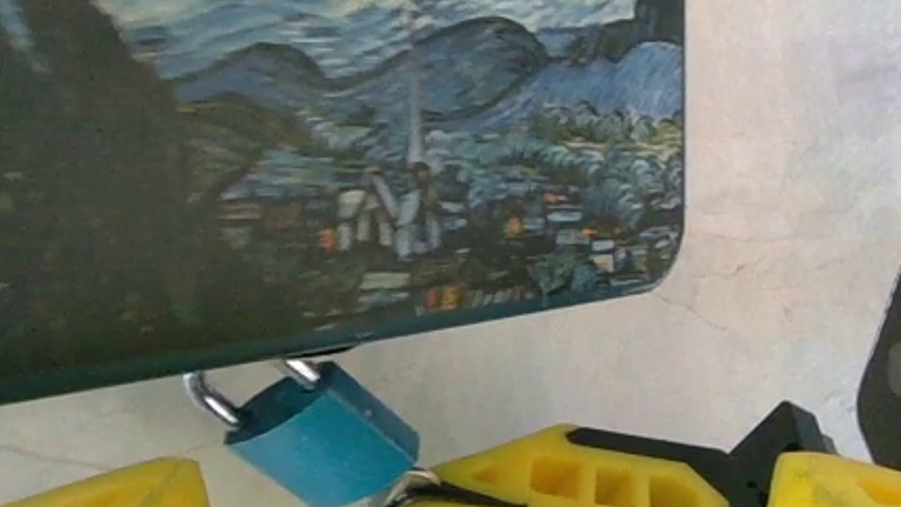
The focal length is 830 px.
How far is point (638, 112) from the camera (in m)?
0.156
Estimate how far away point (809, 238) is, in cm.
38.8
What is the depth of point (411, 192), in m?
0.118
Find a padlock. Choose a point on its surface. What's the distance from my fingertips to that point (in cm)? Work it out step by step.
Where the fingertips would meet: at (487, 500), depth ≈ 9.3 cm
Padlock: at (312, 432), depth ≈ 13.6 cm
Forward = object depth - fingertip depth = 13.6 - 9.3 = 4.3 cm
Right of the fingertips ≈ -2.9 cm
Down from the fingertips ≈ 0.5 cm
Distance = √(forward² + right² + down²) = √(4.3² + (-2.9)² + 0.5²) = 5.2 cm
